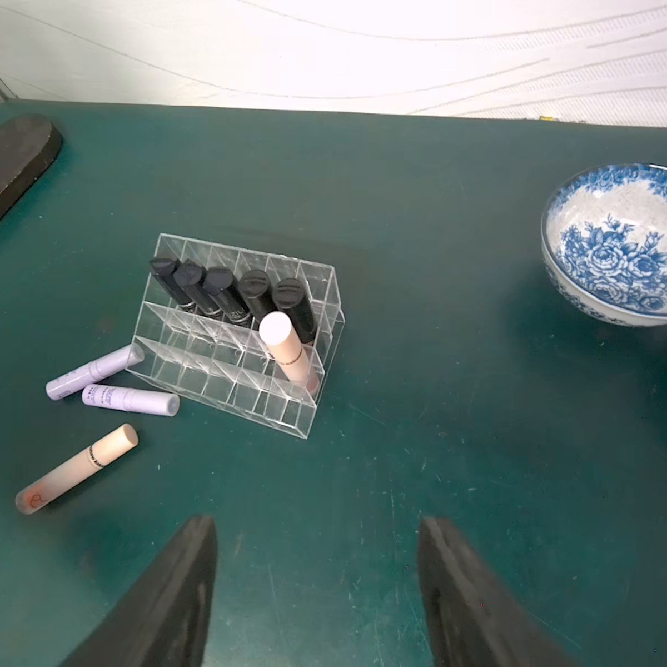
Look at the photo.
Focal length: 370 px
Operator: To line the tool tip up with the blue-patterned bowl seen at (650, 242), do you move up or down in the image?
Robot: Shift up, then it points at the blue-patterned bowl seen at (650, 242).
Operator: Say whether the blue-patterned bowl seen at (650, 242) is left of the gripper. Return a boolean.
Robot: False
Operator: Tell me the sideways offset of the organizer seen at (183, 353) relative to the end effector. No need to be exact.
Robot: Close to 11 cm to the left.
Operator: How far ahead along the tool axis is the blue-patterned bowl seen at (650, 242) from the TCP? No need to be exact.
Robot: About 21 cm along the axis.
